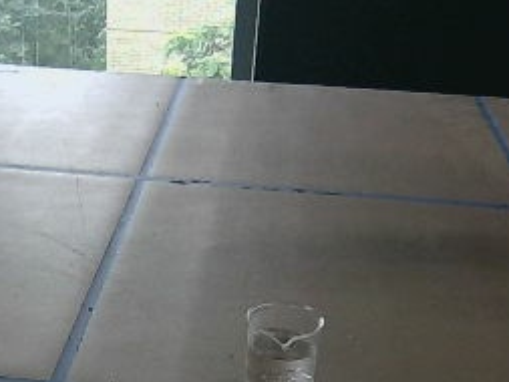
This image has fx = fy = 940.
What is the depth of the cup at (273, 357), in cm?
61.8
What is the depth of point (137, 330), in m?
0.708
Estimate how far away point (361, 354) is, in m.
0.685
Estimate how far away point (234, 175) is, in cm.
99.1
